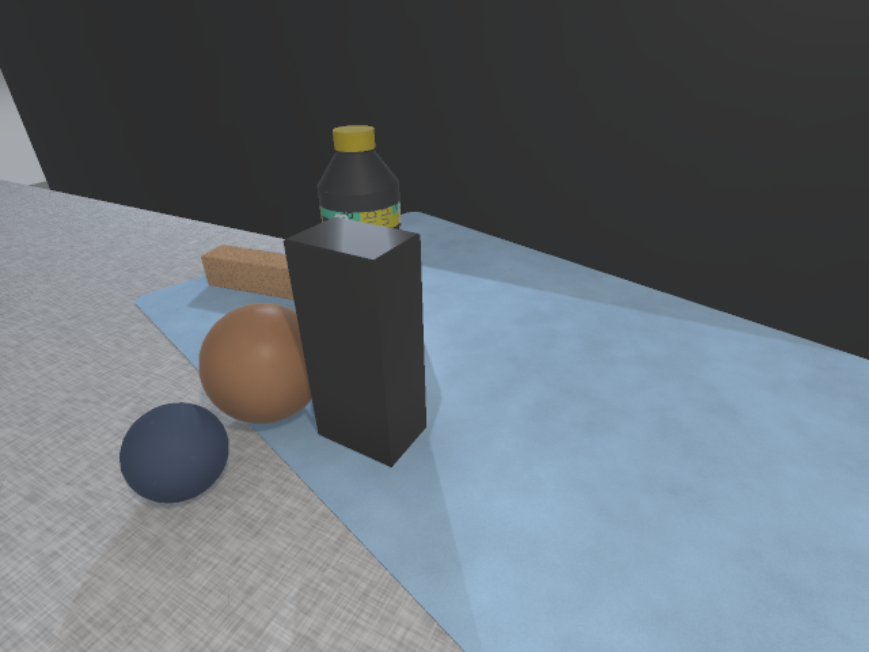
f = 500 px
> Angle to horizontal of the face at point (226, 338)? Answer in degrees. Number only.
36
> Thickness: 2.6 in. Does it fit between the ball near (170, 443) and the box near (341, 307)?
No.
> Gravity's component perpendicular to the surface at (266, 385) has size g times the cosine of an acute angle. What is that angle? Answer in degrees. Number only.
77
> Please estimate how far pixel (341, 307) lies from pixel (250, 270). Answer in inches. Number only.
9.0
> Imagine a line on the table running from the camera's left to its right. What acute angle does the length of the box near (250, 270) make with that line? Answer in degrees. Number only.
20
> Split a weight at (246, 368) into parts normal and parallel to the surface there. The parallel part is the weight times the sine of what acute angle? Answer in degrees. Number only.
61
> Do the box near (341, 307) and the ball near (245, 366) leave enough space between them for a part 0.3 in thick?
No.
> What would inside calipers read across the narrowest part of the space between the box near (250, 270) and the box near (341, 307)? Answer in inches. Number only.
5.5
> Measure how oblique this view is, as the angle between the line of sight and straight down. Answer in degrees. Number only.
59
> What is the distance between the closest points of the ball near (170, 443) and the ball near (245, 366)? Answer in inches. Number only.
0.3
